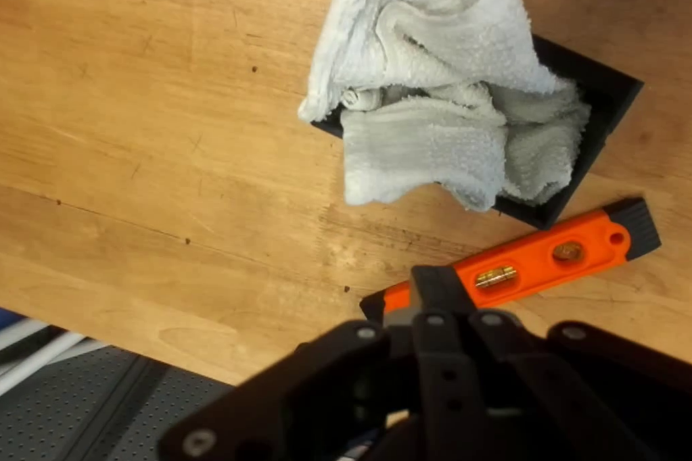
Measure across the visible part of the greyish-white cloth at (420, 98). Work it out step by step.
Real size ~ 12.8 cm
Endpoints: (306, 98), (578, 98)
Size in pixels = 578 - 306 = 272 px
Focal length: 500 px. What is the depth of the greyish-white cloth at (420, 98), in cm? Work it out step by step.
Depth = focal length * real size / size in pixels = 500 * 12.8 / 272 = 23.5 cm
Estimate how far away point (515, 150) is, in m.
0.260
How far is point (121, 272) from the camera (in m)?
0.491
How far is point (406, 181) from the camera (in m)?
0.203
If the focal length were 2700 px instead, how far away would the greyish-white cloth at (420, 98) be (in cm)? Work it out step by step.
Depth = focal length * real size / size in pixels = 2700 * 12.8 / 272 = 127.1 cm
